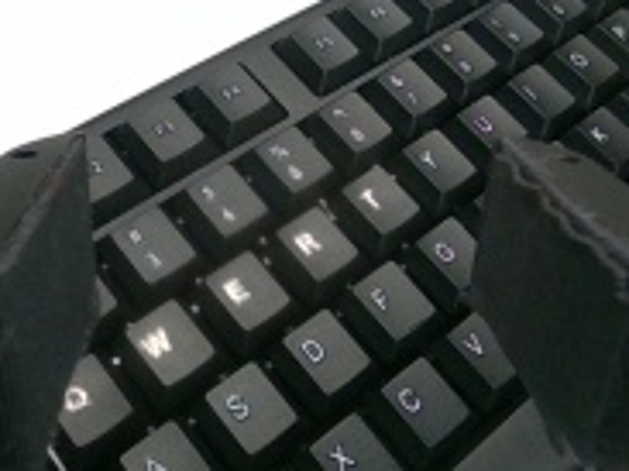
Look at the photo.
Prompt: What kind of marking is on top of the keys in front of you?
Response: Light-coloured letters and numbers

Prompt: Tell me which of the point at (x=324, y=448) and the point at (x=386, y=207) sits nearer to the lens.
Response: point at (x=324, y=448)

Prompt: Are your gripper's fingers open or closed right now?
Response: Open

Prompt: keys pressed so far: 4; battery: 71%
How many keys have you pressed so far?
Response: 4 keys

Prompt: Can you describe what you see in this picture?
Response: A black computer keyboard is seen close up at an angle against a white background, with a dark gripper finger on each side of the view.

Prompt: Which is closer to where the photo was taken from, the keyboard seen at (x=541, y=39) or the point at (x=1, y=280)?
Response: point at (x=1, y=280)

